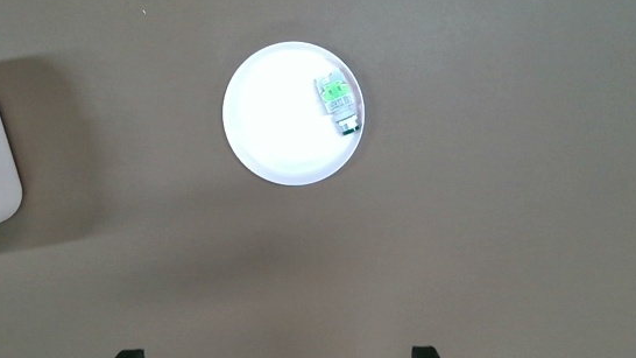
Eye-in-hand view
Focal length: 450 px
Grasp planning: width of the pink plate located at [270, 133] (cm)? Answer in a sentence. In reality, the pink plate located at [270, 133] is 18.4 cm wide.
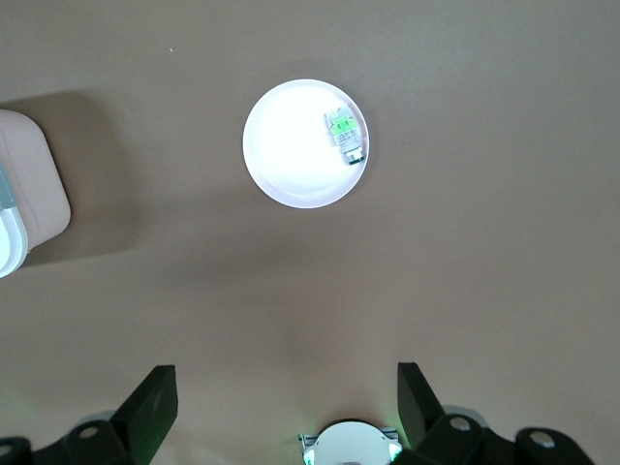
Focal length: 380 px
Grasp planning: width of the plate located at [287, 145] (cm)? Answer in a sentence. In reality, the plate located at [287, 145] is 18.3 cm wide.
